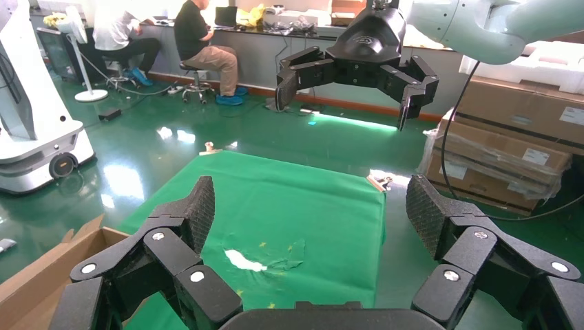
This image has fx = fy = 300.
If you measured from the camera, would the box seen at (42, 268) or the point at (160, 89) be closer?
The box seen at (42, 268).
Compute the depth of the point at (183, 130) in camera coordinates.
2.86 metres.
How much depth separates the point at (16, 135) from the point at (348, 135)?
0.87 metres.
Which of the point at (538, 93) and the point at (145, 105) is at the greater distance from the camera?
The point at (145, 105).
